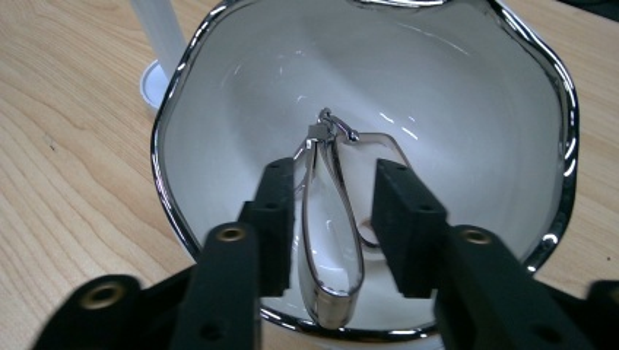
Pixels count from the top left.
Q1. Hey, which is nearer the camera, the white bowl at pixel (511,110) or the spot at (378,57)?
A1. The white bowl at pixel (511,110).

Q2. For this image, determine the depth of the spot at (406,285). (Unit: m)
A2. 0.079 m.

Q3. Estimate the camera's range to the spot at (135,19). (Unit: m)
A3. 0.268 m.

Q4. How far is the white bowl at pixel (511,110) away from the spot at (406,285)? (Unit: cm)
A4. 7.3 cm.

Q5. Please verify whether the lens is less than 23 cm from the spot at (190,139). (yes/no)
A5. Yes.

